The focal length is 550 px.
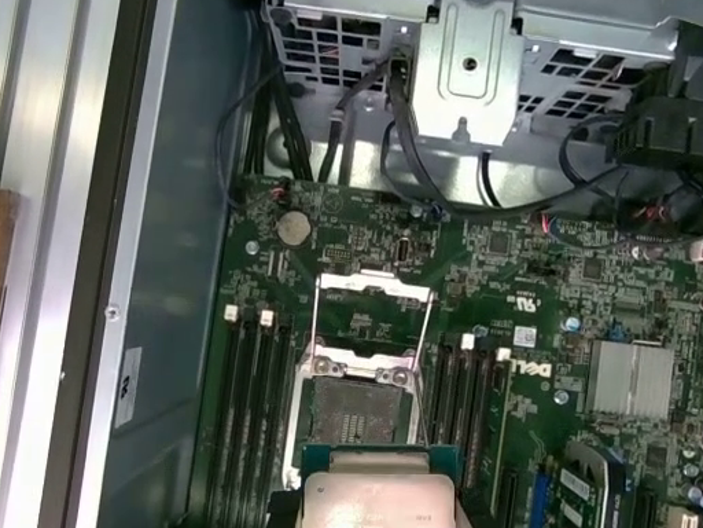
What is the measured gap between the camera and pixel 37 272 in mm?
347

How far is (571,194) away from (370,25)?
14.8 centimetres

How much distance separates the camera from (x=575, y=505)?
10.49 inches

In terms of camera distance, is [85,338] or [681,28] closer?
[85,338]

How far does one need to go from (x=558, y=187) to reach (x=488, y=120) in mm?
117

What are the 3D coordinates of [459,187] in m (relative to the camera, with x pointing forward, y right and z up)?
(0.345, 0.067, 0.047)

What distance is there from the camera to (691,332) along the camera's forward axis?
0.325 meters

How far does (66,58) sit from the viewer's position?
14.22 inches

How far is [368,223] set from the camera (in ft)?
1.081

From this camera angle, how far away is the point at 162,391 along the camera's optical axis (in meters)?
0.254

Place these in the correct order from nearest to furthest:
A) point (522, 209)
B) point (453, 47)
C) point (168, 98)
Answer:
point (168, 98) < point (453, 47) < point (522, 209)

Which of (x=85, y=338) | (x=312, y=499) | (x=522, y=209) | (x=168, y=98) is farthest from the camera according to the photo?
(x=522, y=209)

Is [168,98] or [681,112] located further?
[681,112]

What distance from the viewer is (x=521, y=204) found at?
34.4 centimetres

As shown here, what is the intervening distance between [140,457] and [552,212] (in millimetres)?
268

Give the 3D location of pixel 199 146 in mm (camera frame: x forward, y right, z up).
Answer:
(260, -72, 55)

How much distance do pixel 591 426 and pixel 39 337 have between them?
13.68 inches

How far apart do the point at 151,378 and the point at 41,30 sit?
10.51 inches

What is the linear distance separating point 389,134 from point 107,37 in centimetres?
19.7

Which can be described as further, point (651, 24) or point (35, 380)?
point (35, 380)

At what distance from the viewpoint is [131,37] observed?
181 millimetres

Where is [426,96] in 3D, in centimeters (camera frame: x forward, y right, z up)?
(25.3, 3.4, 7.6)

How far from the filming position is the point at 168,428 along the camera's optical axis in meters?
0.268
